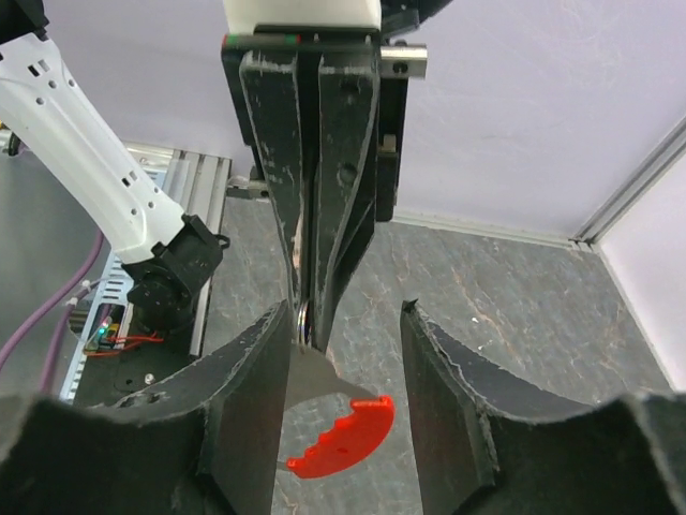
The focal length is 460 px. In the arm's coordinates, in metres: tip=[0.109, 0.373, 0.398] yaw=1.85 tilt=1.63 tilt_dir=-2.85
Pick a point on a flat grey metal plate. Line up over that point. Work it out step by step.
Flat grey metal plate: pixel (314, 378)
Where the gripper would land: below the picture
Gap right in the picture ≈ 0.005 m
Gap up in the picture ≈ 0.013 m
Picture right, in the arm's axes = (cos(yaw), sin(yaw)) = (cos(1.85), sin(1.85)) = (-0.276, 0.961)
Picture up, in the arm's axes = (-sin(yaw), cos(yaw)) = (-0.961, -0.276)
Move = gap right × picture right + gap up × picture up = 0.005 × (-0.276, 0.961) + 0.013 × (-0.961, -0.276) = (-0.014, 0.001) m
Goal = tip + move = (0.109, 0.373) + (-0.014, 0.001) = (0.095, 0.374) m
Distance to move = √((-0.014)² + 0.001²) = 0.014 m
Lined up to begin with (within 0.02 m)? 0.014 < 0.02, so yes
